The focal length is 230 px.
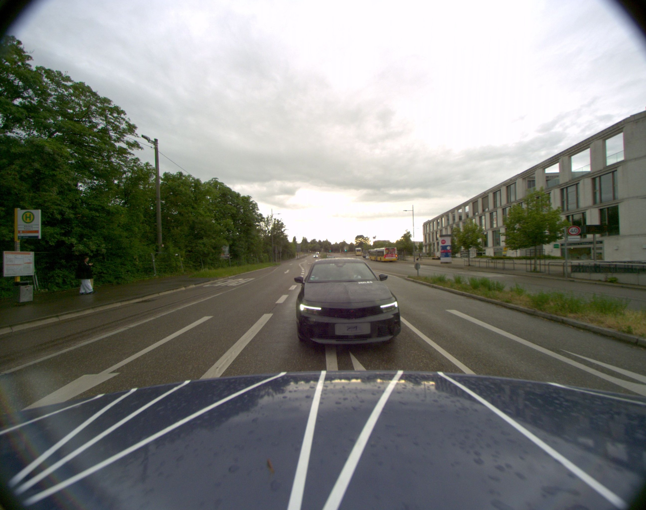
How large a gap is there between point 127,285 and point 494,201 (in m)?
59.7

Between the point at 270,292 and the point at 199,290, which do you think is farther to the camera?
the point at 199,290

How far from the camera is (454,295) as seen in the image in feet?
28.5

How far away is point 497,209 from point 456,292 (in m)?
49.5

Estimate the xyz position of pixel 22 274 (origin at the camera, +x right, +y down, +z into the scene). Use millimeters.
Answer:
(-10526, 584, 7916)

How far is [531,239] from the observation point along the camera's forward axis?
18.1 meters

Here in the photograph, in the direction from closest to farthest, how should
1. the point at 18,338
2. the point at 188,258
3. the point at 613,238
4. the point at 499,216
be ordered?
the point at 18,338 → the point at 188,258 → the point at 613,238 → the point at 499,216

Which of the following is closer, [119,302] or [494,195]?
[119,302]

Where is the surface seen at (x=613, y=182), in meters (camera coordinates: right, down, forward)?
(32.63, -8.45, 25.62)

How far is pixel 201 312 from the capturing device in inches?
288

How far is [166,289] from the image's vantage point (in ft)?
39.6

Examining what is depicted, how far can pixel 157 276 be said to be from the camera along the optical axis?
17.5m

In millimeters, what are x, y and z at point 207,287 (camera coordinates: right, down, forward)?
(-7289, 1854, 14153)

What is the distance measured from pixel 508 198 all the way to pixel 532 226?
3350 cm

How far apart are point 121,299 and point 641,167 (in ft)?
145

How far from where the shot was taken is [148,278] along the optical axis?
16.9m

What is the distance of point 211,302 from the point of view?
9.03 m

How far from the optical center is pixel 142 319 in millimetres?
6821

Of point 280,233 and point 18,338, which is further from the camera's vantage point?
point 280,233

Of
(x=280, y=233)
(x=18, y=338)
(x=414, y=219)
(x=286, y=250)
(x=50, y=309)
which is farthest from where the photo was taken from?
(x=286, y=250)

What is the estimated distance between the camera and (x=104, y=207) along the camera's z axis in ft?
40.9

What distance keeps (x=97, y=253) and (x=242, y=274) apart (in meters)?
10.1

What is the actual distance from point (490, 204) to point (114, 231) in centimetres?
6095
